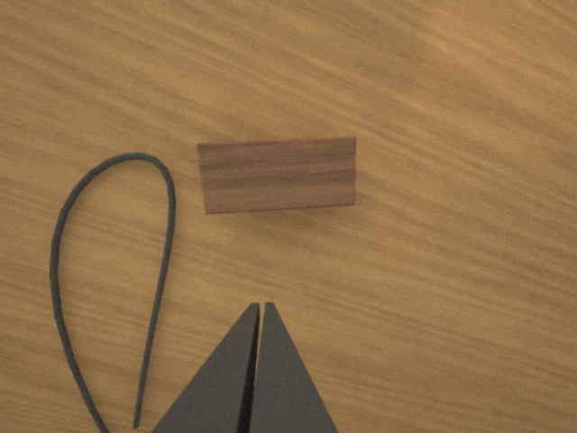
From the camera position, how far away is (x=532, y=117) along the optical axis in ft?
0.63

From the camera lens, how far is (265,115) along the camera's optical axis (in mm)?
181

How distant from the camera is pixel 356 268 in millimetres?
212

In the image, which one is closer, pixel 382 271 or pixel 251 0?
pixel 251 0

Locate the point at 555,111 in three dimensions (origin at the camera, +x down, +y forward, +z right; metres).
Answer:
(-0.069, 0.193, 0.175)

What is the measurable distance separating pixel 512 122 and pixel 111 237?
0.897 feet

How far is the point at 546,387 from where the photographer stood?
0.25m

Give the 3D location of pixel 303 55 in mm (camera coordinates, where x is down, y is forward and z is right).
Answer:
(-95, 174, 9)

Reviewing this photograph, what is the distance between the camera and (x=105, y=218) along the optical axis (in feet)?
0.62

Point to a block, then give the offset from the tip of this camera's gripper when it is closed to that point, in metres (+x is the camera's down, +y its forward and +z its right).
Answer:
(277, 174), offset (-0.068, 0.001, 0.007)

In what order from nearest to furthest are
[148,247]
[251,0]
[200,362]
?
[251,0] < [148,247] < [200,362]

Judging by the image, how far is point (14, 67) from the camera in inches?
6.49

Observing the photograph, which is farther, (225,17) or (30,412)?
(30,412)

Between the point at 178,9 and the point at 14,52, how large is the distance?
0.09m

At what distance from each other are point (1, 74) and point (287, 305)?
22.2 cm

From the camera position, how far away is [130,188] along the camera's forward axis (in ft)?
0.61

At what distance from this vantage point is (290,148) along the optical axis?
147mm

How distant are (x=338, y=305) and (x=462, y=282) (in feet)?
0.31
